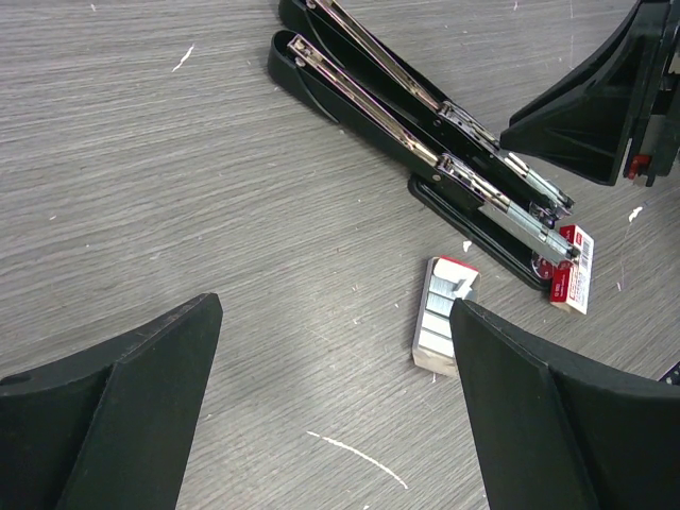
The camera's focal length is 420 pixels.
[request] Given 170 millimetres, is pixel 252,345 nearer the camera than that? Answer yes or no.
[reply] no
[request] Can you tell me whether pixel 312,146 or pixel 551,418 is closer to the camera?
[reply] pixel 551,418
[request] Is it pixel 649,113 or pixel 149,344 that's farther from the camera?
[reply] pixel 649,113
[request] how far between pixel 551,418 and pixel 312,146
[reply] 244 millimetres
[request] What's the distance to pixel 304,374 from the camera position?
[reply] 255 millimetres
